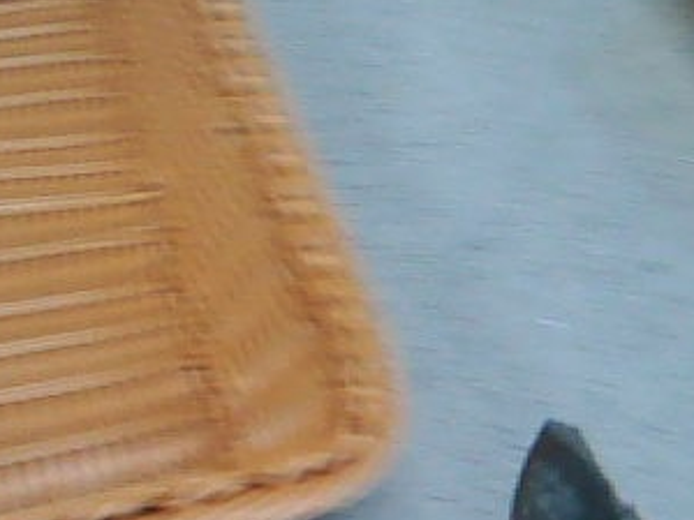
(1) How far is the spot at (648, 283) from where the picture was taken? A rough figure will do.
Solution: 43 cm
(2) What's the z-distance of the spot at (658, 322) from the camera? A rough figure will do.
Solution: 41 cm
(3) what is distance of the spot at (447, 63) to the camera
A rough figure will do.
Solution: 52 cm
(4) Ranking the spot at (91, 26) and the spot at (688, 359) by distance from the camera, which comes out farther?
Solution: the spot at (91, 26)
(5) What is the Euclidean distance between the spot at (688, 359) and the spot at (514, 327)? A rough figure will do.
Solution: 6 cm
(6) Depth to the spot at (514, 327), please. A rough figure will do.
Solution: 40 cm
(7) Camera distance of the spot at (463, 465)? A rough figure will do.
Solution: 36 cm
